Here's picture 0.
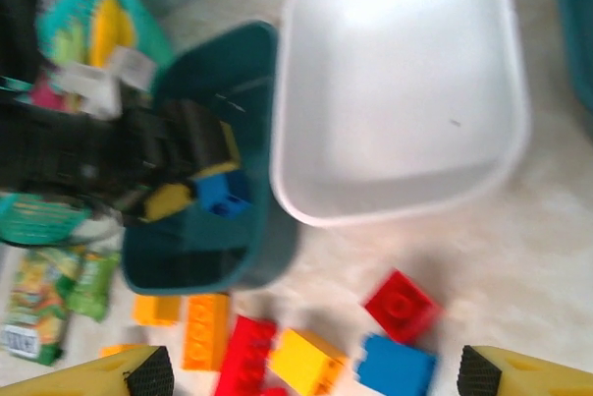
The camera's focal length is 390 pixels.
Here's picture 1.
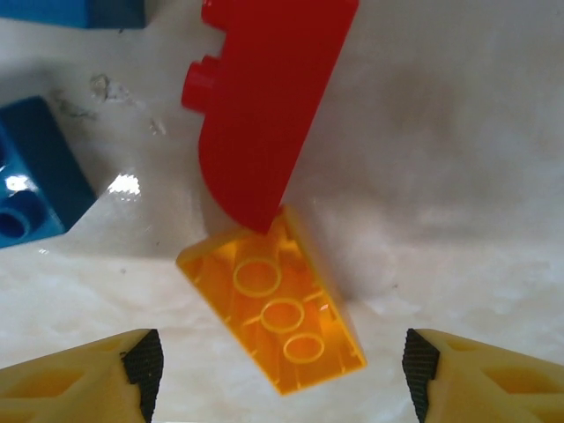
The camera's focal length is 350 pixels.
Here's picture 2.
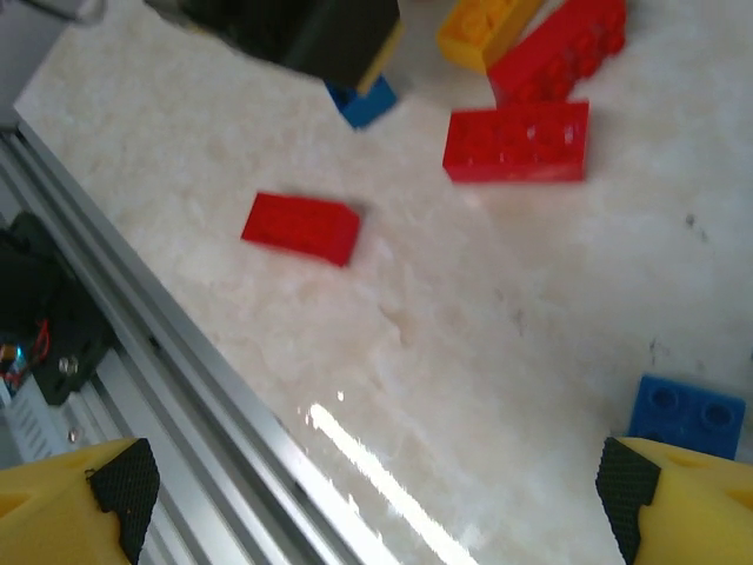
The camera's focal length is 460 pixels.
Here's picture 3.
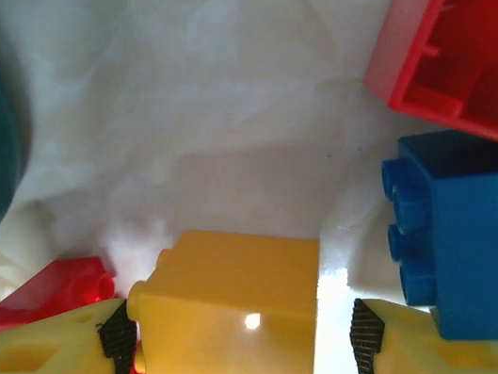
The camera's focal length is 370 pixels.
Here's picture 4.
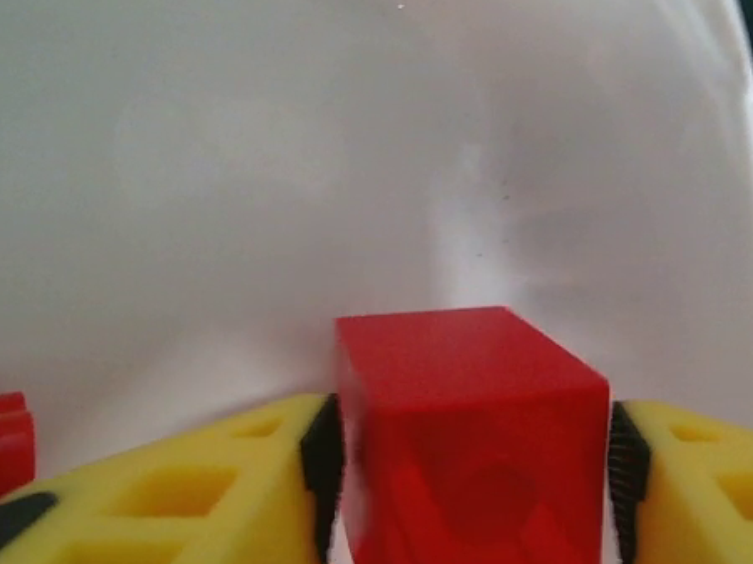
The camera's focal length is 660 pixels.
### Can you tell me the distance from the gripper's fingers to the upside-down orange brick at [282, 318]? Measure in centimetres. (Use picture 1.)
1.3 cm.

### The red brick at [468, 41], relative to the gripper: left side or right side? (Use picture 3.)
Right.

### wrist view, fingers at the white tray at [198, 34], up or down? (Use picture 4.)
Up.

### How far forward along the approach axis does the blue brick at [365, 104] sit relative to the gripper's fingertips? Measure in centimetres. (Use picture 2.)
21.4 cm.

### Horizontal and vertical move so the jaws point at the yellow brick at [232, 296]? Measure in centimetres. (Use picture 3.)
0.3 cm left and 1.7 cm up.

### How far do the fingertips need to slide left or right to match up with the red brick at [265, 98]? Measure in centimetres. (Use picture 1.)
0.4 cm left.

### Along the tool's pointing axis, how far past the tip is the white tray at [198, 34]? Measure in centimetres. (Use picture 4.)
4.6 cm.

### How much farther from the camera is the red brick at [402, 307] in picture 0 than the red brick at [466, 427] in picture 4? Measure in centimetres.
14.7 cm.

